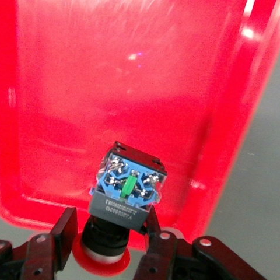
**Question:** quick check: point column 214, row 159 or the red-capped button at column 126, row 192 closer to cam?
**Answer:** The red-capped button at column 126, row 192.

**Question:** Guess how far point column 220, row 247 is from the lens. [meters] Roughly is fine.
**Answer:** 0.11 meters.

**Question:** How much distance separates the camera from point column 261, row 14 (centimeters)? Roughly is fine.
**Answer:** 20 centimeters.

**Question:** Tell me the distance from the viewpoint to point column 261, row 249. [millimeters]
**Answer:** 321 millimeters.

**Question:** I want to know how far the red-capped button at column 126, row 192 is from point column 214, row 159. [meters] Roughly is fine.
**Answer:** 0.15 meters.

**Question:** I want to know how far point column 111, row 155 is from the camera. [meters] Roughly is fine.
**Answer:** 0.13 meters.

